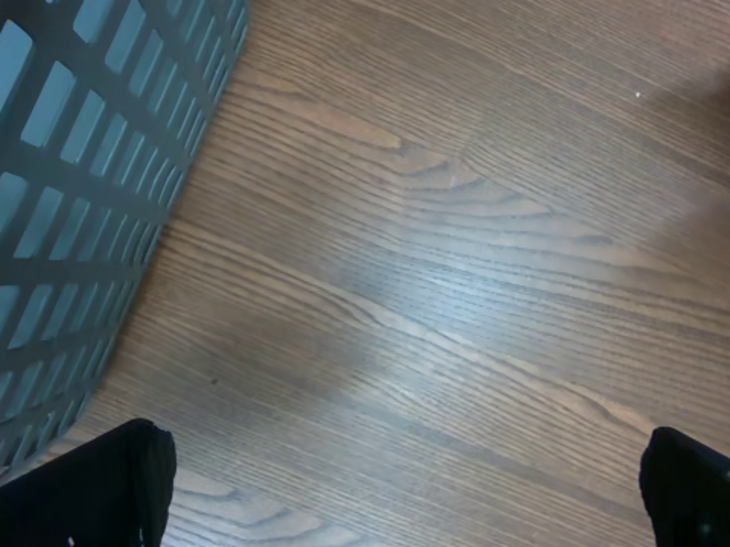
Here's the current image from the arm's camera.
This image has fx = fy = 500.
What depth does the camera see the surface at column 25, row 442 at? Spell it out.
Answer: Twenty-six centimetres.
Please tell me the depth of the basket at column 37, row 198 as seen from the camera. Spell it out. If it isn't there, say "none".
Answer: Eighteen centimetres.
